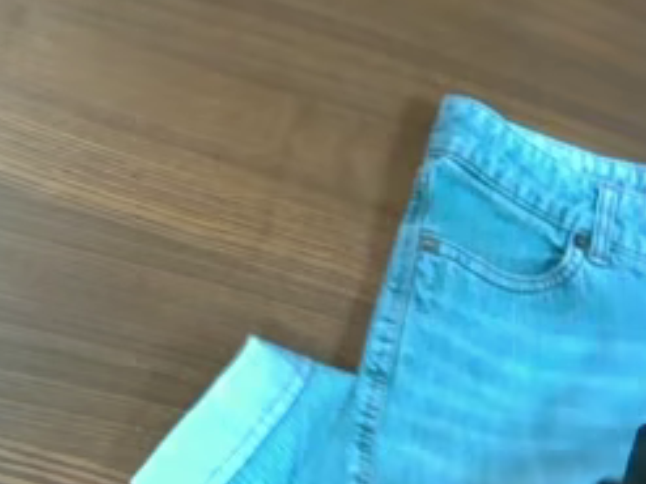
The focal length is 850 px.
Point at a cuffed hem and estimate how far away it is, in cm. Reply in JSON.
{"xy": [210, 443], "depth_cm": 40.1}
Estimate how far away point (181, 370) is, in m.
0.426
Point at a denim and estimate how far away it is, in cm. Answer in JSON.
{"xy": [613, 286], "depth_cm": 49.2}
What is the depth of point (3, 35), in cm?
45.9
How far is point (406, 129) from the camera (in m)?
0.501
